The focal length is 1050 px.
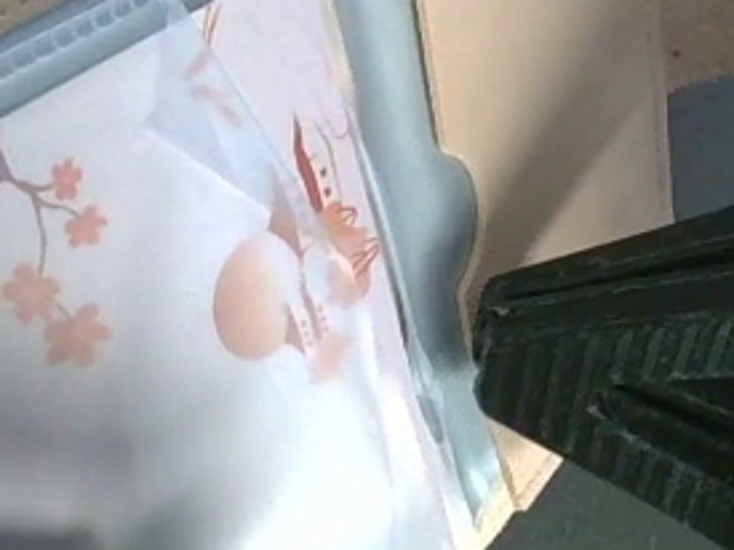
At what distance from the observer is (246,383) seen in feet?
0.367

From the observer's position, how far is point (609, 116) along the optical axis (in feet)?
0.562

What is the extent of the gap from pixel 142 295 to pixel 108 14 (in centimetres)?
2.7

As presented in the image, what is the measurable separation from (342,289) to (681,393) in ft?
0.175

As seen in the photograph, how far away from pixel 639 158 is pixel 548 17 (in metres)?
0.037

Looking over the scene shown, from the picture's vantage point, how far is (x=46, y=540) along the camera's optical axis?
9.5 cm

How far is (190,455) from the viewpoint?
0.351 ft

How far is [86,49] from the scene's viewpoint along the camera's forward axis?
9.4 centimetres

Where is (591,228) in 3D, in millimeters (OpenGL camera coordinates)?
(36, 7, -172)

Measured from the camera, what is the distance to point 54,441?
9.5cm

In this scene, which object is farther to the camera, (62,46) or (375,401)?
(375,401)

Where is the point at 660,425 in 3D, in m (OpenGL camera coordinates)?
(0.039, -0.020, -0.143)

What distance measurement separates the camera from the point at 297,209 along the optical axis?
0.115m

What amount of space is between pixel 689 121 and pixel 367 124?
0.095m

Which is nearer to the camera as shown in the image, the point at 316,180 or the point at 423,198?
the point at 316,180

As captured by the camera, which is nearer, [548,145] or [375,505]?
[375,505]

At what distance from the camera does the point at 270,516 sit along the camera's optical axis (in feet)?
0.384
